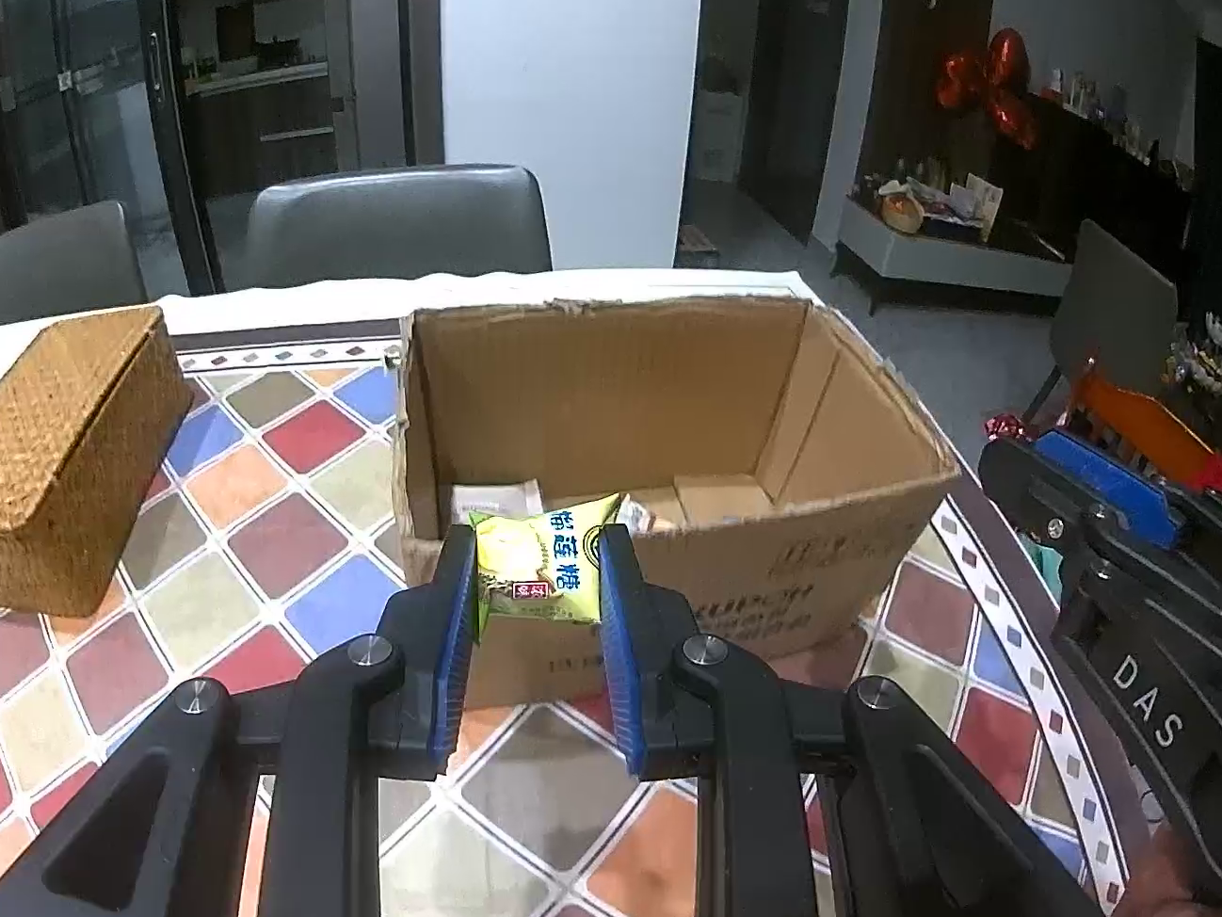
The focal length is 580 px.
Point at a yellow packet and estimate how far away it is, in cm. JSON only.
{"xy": [539, 564], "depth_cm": 10.9}
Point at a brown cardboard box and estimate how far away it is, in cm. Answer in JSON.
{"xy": [801, 467], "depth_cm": 33.7}
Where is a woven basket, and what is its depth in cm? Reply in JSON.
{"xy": [58, 509], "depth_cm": 26.2}
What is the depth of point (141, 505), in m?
0.363
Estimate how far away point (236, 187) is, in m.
2.982
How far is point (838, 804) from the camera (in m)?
0.055
